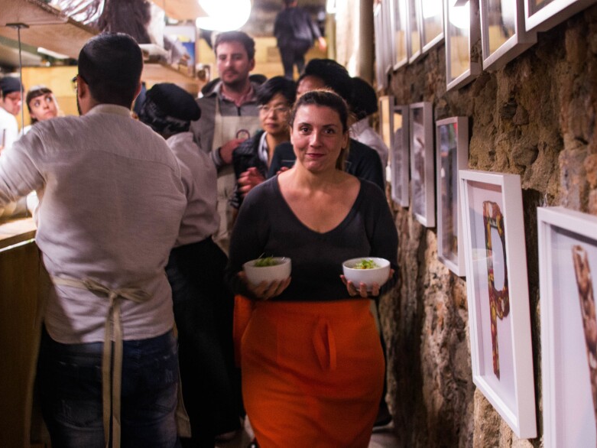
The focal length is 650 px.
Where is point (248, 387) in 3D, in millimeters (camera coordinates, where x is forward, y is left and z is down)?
(2508, 192, 629)

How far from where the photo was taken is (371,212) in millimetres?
2471

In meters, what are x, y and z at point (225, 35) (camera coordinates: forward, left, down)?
(4.24, 0.47, -1.23)

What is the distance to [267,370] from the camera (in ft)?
8.05

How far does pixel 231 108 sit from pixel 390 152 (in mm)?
1072

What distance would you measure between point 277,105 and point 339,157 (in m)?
0.96

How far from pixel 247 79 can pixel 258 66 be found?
665cm

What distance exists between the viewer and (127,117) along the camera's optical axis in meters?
1.91

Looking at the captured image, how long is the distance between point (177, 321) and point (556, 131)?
2.05 meters

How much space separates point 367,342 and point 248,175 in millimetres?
1458

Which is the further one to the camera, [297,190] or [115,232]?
[297,190]

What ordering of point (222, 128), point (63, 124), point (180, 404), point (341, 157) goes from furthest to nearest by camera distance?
point (222, 128), point (341, 157), point (180, 404), point (63, 124)

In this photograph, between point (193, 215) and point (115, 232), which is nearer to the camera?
point (115, 232)

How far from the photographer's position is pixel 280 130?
3603mm

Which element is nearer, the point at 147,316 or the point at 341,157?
the point at 147,316

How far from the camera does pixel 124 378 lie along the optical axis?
1.92 metres

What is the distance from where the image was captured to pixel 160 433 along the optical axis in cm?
205

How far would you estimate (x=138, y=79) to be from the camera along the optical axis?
1.99 m

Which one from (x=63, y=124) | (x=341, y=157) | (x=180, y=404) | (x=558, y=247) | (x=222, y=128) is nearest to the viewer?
(x=558, y=247)

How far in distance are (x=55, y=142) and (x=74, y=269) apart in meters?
0.36

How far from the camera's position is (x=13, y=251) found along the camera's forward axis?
233cm

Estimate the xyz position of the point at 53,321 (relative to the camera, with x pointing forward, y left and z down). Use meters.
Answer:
(1.89, 0.72, 0.28)

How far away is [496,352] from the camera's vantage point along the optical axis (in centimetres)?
164
